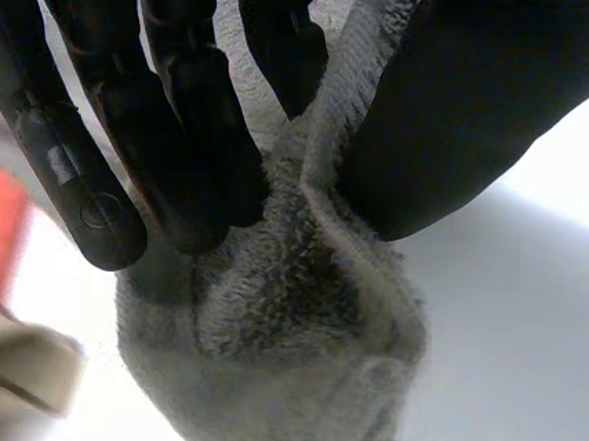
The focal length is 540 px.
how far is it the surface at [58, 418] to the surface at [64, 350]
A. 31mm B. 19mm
A.
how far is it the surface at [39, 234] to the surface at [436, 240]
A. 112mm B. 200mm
B.
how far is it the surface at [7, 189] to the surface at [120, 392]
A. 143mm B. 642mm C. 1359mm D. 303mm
A.
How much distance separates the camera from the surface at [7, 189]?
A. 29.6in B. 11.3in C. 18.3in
B.
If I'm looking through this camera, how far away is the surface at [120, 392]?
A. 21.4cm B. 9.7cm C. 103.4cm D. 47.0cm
A.
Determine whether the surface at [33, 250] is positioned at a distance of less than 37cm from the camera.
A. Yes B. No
A.
